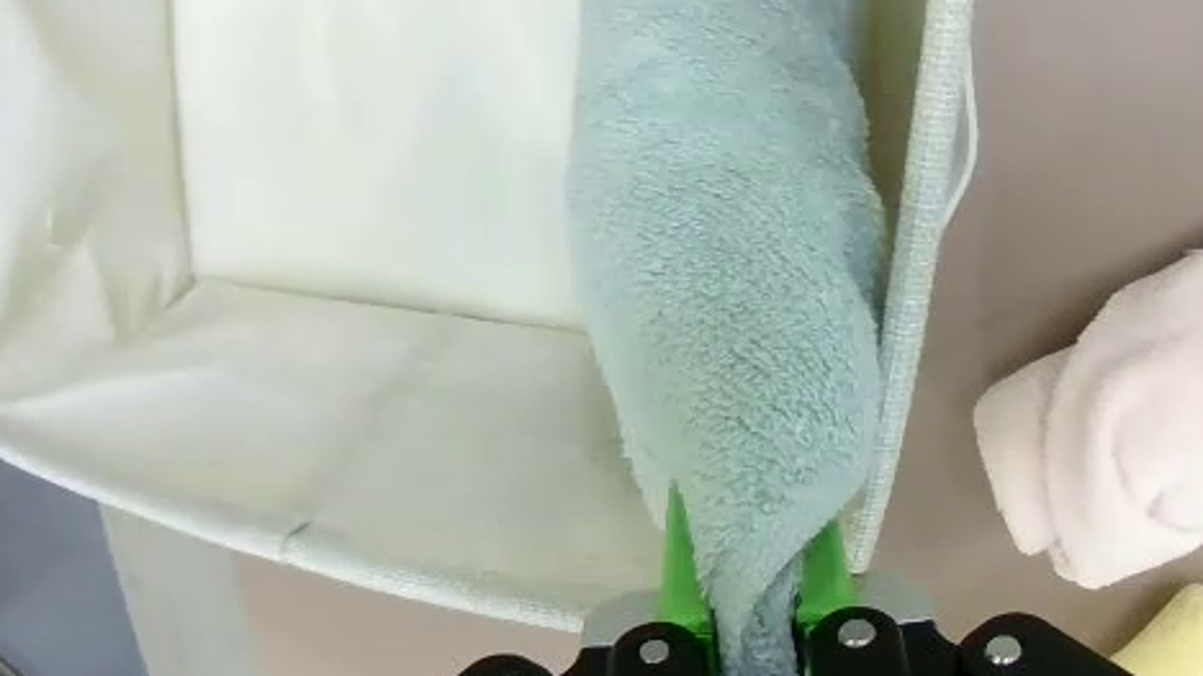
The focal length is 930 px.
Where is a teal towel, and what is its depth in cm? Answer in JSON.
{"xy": [723, 199], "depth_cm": 15.6}
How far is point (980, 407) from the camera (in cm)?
28.1
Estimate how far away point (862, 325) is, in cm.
14.2
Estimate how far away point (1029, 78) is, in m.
0.278
